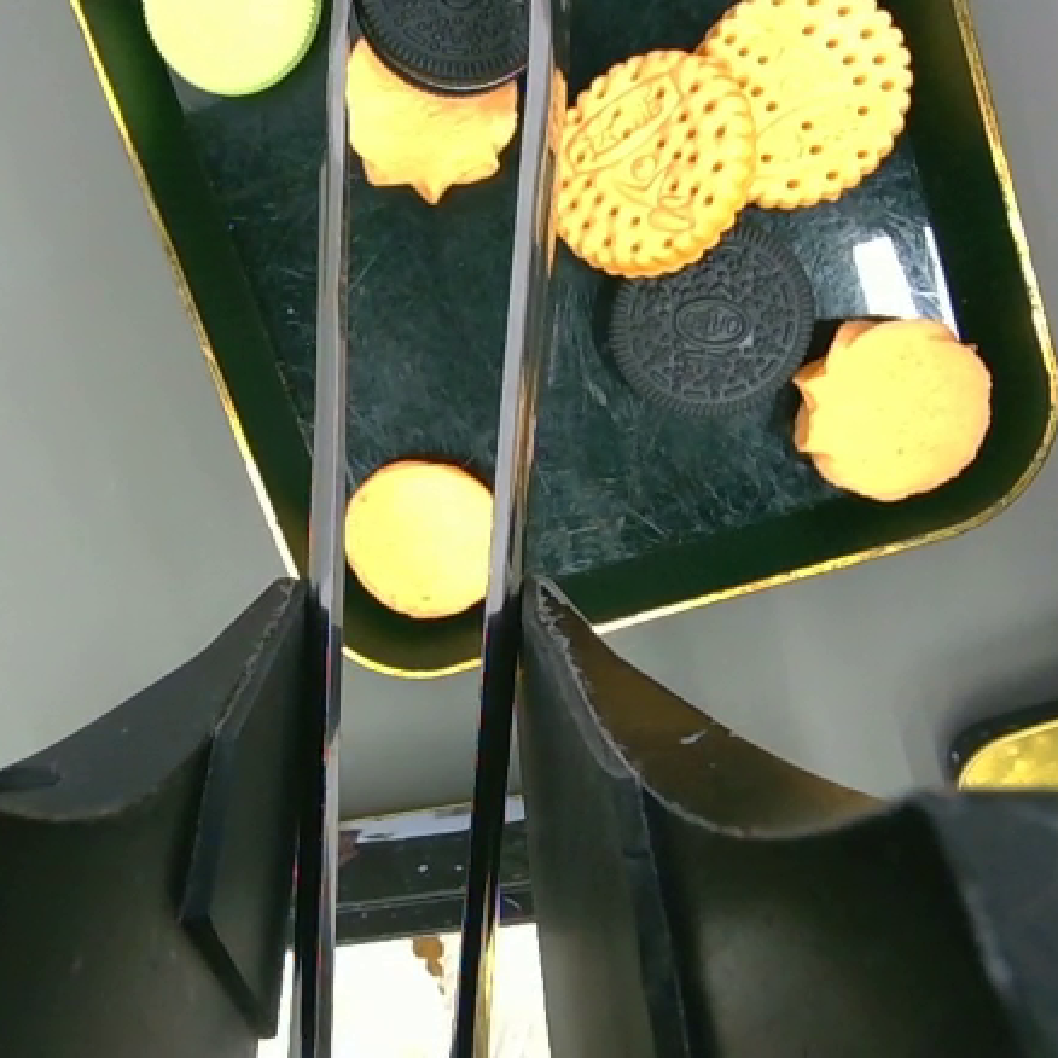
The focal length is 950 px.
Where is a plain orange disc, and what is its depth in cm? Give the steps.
Position in the image: (416, 539)
Edge pixels: (419, 460), (419, 619)
Size in pixels = 619 - 460 = 159 px
Physical size ~ 4.3 cm
Depth = focal length * physical size / size in pixels = 950 * 4.3 / 159 = 25.7 cm
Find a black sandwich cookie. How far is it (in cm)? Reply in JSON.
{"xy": [711, 334], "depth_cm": 21.9}
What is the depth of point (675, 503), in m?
0.24
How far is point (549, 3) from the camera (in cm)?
12.7
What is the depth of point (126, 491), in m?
0.27
